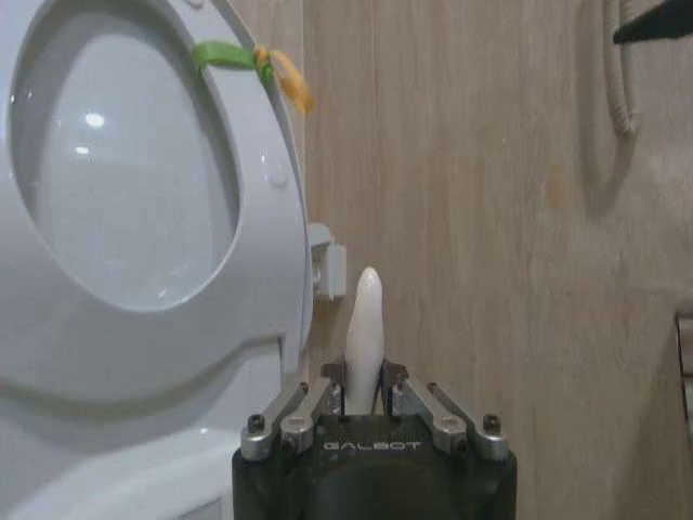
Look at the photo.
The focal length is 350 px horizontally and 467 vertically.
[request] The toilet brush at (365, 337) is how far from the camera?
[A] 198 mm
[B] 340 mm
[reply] A
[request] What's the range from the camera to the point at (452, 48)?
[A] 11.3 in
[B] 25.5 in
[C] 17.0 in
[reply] B
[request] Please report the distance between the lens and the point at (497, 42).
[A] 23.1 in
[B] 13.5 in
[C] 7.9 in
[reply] A
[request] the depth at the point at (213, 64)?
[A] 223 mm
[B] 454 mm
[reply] B
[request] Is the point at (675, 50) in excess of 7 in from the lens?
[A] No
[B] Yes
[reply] B
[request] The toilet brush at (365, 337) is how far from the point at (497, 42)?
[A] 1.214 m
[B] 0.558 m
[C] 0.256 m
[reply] B
